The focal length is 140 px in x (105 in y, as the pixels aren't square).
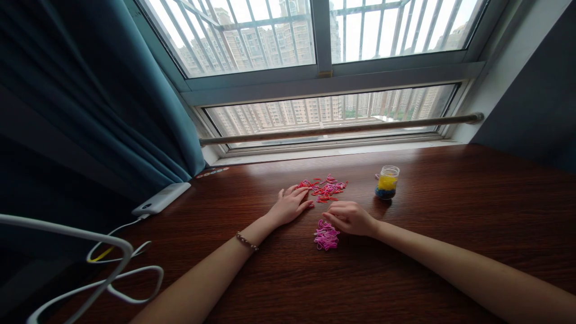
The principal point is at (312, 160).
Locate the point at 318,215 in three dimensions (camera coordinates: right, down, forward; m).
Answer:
(0.015, 0.180, 0.346)

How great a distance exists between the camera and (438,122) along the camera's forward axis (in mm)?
555

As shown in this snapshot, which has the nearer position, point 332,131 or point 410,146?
point 332,131

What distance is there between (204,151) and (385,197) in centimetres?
76.4

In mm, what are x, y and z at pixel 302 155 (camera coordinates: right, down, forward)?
(-49, -30, 691)

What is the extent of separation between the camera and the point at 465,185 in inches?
15.06

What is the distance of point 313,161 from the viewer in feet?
2.131

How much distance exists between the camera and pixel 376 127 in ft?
1.859

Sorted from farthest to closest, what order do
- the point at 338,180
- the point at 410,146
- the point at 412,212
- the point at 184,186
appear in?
the point at 410,146 > the point at 184,186 > the point at 338,180 > the point at 412,212

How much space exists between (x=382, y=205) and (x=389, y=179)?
4.14 inches

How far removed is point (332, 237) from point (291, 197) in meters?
0.144

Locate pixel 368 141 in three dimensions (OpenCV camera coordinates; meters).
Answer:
(0.301, -0.129, 0.746)

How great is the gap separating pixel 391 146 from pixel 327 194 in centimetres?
49.8

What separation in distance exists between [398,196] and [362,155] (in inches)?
12.80

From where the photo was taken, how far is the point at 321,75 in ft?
1.610

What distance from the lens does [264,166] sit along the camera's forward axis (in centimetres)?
62.7

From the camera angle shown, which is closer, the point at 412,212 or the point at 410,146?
the point at 412,212

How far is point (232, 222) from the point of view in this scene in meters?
0.355

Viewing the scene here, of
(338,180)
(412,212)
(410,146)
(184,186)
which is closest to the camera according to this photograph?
(412,212)

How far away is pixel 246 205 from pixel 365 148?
1.961 ft

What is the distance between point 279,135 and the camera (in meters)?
0.582

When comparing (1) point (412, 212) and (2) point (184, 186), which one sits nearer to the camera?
(1) point (412, 212)

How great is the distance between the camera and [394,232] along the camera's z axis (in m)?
0.251
